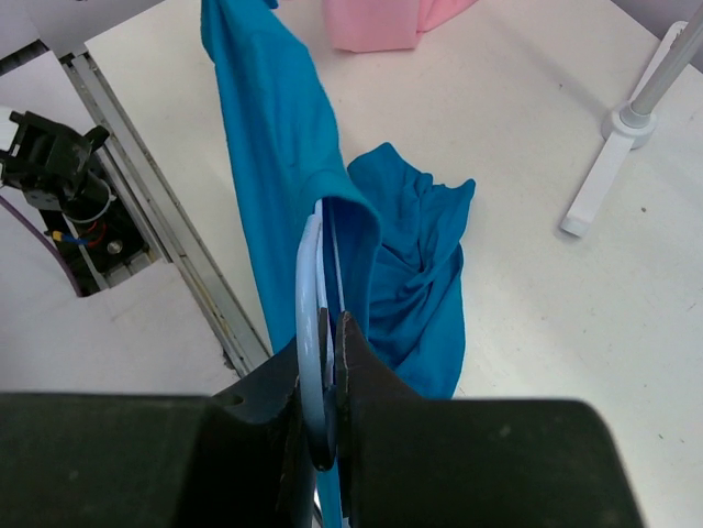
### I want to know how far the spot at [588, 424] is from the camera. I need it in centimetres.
approx. 3.5 centimeters

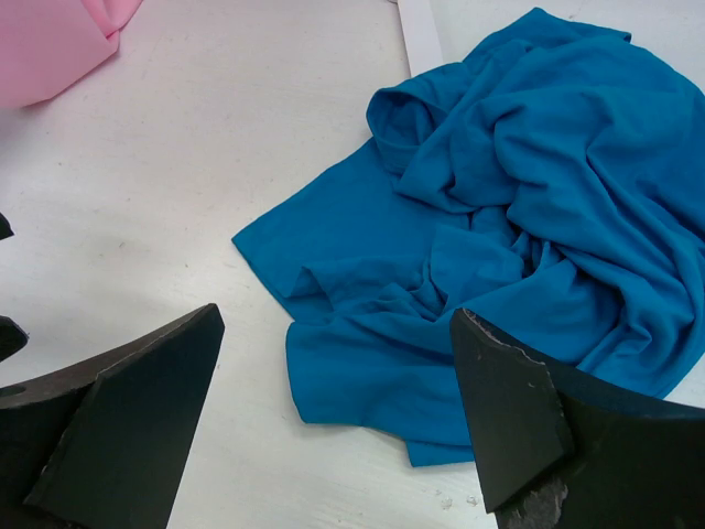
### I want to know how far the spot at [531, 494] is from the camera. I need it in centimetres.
approx. 8.8 centimeters

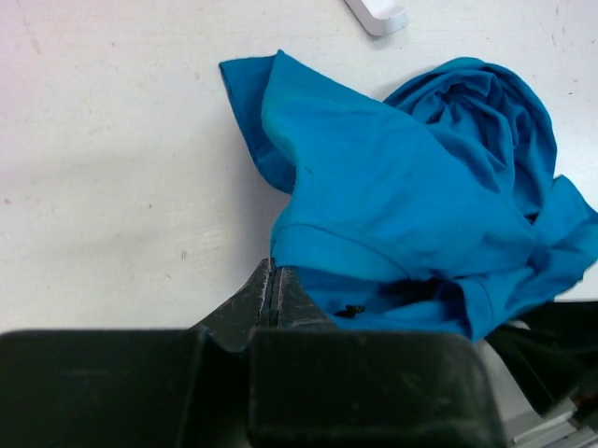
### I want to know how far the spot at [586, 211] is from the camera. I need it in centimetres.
approx. 35.0 centimeters

